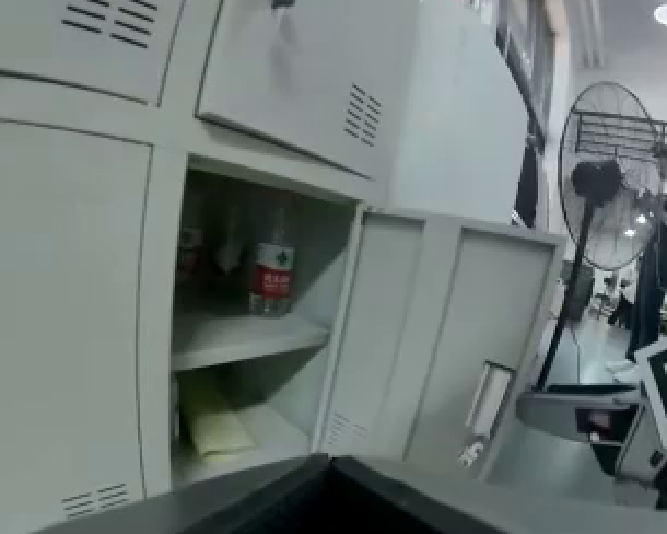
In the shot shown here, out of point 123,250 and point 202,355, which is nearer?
point 123,250

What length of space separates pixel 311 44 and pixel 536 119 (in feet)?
16.22

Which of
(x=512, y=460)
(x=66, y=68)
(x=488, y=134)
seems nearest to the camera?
(x=66, y=68)

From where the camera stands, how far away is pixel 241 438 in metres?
0.50

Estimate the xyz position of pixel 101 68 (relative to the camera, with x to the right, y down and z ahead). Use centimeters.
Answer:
(-16.7, -14.8, 19.5)

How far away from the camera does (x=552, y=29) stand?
421.6cm

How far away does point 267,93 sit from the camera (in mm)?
293

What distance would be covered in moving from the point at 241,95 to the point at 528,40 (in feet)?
15.89

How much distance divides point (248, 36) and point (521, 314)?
1.277 feet

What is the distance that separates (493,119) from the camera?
1.965ft

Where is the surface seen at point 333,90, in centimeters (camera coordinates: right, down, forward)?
(0.0, -20.0, 35.6)

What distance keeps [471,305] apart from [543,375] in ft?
4.52

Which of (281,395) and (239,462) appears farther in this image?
(281,395)

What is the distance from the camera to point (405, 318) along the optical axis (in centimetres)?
41.6

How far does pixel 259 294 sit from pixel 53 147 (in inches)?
15.58

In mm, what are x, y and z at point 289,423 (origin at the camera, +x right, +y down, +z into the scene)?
(-87, 309, 605)

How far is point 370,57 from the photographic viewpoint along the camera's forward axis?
390 millimetres

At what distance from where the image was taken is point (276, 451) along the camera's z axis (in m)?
0.51

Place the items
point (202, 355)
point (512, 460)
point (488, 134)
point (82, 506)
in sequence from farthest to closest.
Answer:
point (512, 460), point (488, 134), point (202, 355), point (82, 506)

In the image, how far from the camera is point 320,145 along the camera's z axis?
0.36m

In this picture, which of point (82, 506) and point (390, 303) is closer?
point (82, 506)

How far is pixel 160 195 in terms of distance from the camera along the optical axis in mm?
252

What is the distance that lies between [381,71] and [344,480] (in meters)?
0.47
